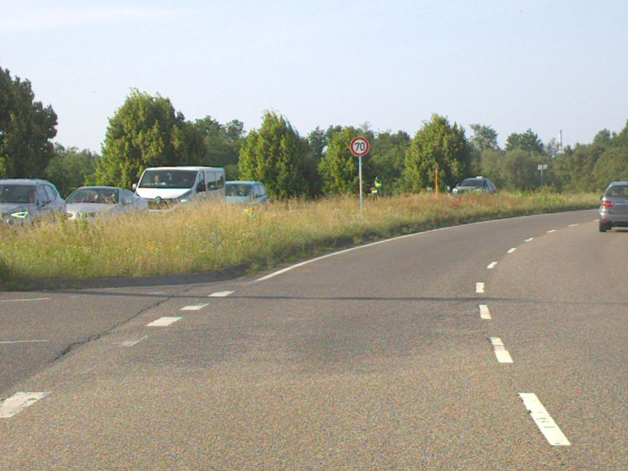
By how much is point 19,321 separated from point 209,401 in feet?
27.7

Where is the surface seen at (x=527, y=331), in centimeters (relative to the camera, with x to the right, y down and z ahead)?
(222, 100, 2215)

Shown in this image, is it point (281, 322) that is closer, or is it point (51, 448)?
point (51, 448)

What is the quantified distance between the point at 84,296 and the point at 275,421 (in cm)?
1423

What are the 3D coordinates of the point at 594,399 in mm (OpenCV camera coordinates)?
(1998, 1158, 15155)

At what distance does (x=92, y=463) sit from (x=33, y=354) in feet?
23.9

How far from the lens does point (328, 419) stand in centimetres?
1378

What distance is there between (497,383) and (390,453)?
14.1 feet

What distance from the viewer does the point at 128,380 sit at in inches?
642

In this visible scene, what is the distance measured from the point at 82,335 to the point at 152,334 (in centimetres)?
69

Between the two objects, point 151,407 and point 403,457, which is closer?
point 403,457

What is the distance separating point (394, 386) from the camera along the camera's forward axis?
16.2m

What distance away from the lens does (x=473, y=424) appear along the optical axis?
13590 mm

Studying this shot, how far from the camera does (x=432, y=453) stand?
12.2m

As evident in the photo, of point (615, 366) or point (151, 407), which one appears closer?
point (151, 407)

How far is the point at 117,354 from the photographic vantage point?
18.9 meters

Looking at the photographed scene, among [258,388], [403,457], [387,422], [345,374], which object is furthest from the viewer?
[345,374]

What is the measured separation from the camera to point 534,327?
22.9m

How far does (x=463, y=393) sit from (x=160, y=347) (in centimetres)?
463

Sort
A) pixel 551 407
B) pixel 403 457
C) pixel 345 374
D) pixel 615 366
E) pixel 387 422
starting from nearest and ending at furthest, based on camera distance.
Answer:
pixel 403 457, pixel 387 422, pixel 551 407, pixel 345 374, pixel 615 366

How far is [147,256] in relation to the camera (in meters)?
31.5

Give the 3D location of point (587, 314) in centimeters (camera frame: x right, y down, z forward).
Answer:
(328, 93, 2539)

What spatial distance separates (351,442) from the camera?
1248cm
